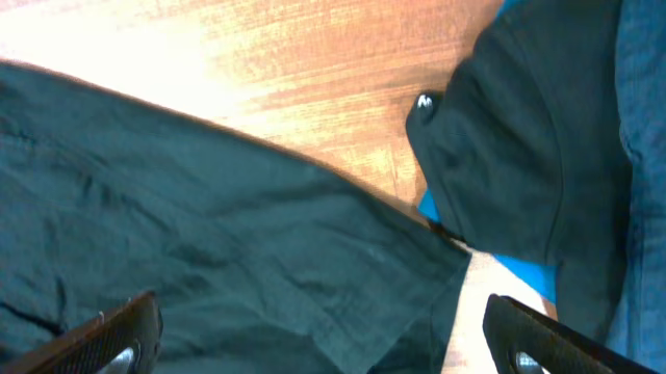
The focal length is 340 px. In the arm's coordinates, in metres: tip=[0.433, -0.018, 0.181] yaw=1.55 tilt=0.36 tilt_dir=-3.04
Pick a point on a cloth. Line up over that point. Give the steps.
Cloth: pixel (637, 339)
Going straight down, the gripper lands at: (341, 213)
Error right in the picture ≈ 0.212 m
Error up in the picture ≈ -0.083 m
Picture right, in the arm's axes = (cos(yaw), sin(yaw)) = (cos(1.55), sin(1.55)) = (0.021, 1.000)
Picture up, in the arm's axes = (-sin(yaw), cos(yaw)) = (-1.000, 0.021)
Move = error right × picture right + error up × picture up = 0.212 × (0.021, 1.000) + (-0.083) × (-1.000, 0.021) = (0.087, 0.210) m
New position = tip + move = (0.433, -0.018) + (0.087, 0.210) = (0.520, 0.192) m
Distance to move = √(0.087² + 0.210²) = 0.227 m
Lined up before moving (within 0.02 m)? 0.227 ≥ 0.02, so no
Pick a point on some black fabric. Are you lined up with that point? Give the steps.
Black fabric: pixel (514, 138)
Going straight down, the gripper lands at: (341, 213)
Error right in the picture ≈ 0.128 m
Error up in the picture ≈ 0.060 m
Picture right, in the arm's axes = (cos(yaw), sin(yaw)) = (cos(1.55), sin(1.55)) = (0.021, 1.000)
Picture up, in the arm's axes = (-sin(yaw), cos(yaw)) = (-1.000, 0.021)
Move = error right × picture right + error up × picture up = 0.128 × (0.021, 1.000) + 0.060 × (-1.000, 0.021) = (-0.057, 0.129) m
New position = tip + move = (0.433, -0.018) + (-0.057, 0.129) = (0.376, 0.111) m
Distance to move = √((-0.057)² + 0.129²) = 0.141 m
Lined up (within 0.02 m)? 0.141 ≥ 0.02, so no
